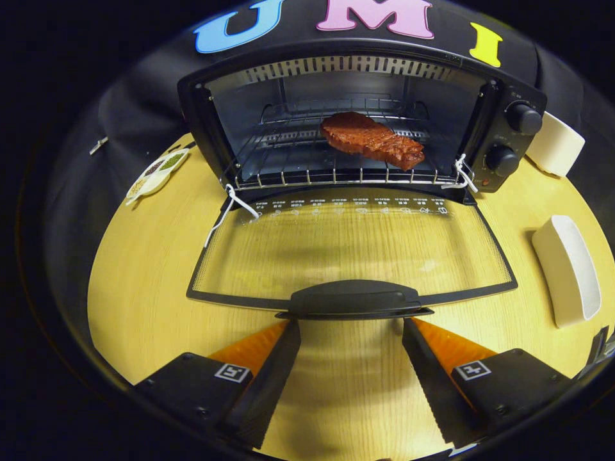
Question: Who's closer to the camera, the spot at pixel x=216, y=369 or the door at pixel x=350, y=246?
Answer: the spot at pixel x=216, y=369

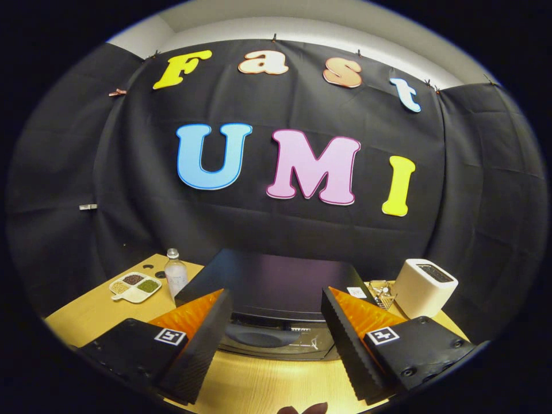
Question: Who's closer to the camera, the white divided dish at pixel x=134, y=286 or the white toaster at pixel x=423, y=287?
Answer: the white toaster

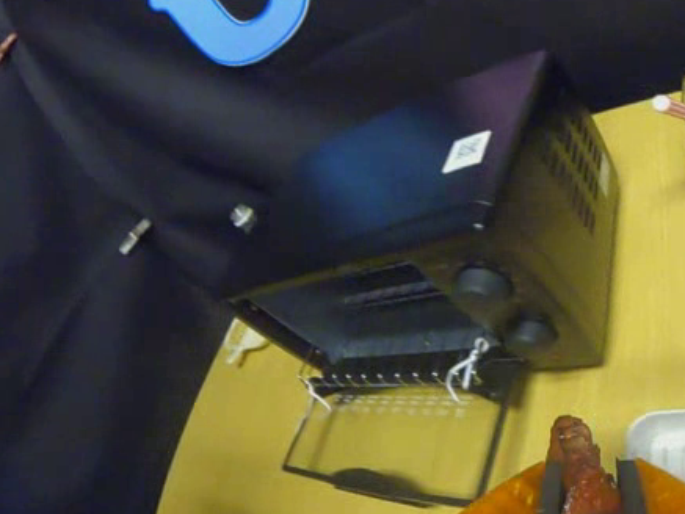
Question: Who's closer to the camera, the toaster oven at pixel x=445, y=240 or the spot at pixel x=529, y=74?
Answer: the toaster oven at pixel x=445, y=240

